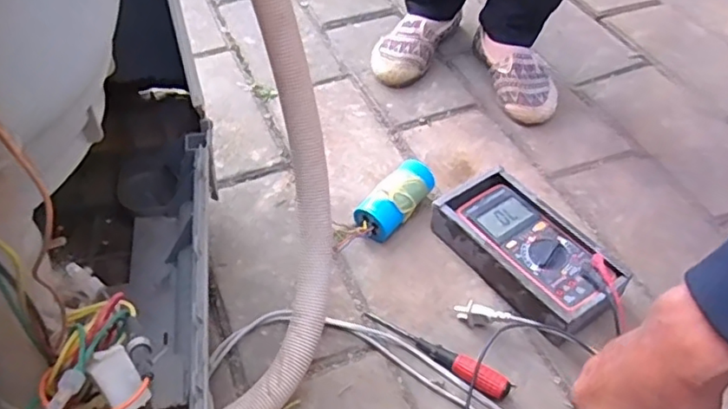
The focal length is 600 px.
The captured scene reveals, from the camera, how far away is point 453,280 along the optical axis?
683 mm

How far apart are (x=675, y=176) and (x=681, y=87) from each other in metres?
0.197

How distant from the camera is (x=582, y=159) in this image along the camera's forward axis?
83.9 cm

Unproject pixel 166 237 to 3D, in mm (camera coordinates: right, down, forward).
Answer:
(-209, 35, 636)

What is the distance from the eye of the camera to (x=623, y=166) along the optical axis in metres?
0.805

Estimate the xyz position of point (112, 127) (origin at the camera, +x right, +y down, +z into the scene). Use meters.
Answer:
(-0.307, -0.094, 0.735)

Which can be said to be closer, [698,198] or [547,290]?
[547,290]

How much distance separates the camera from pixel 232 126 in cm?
87.0

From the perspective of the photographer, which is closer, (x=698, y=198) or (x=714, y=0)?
(x=698, y=198)

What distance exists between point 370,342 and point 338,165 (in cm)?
27.0

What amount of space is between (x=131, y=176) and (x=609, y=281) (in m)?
0.542

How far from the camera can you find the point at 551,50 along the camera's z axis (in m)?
1.003

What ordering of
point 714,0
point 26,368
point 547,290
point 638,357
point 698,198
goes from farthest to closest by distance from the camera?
point 714,0
point 698,198
point 547,290
point 638,357
point 26,368

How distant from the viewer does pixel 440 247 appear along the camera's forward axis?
71.5 centimetres

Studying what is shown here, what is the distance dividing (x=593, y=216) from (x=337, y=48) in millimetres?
505

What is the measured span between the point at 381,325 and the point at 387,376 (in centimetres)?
5.6

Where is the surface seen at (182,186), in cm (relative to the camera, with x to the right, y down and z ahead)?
(-19.6, -1.9, 65.2)

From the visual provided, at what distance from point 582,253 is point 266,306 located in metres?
0.349

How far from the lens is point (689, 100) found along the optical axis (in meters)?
0.890

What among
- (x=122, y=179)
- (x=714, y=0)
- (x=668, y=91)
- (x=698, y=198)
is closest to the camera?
(x=122, y=179)

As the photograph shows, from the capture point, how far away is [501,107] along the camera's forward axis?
876mm

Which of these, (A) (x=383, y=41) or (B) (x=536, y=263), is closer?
(B) (x=536, y=263)

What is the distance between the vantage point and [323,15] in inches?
43.27
